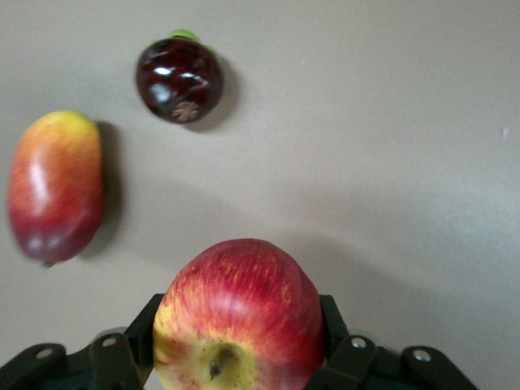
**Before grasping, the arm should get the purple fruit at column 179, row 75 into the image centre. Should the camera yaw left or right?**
Left

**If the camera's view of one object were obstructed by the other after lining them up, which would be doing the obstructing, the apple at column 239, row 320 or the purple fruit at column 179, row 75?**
The apple

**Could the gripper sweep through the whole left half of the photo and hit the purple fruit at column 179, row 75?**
Yes

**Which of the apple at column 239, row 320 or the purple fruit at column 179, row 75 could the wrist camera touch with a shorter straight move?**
The apple

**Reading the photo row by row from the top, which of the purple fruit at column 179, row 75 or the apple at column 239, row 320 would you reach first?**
The purple fruit

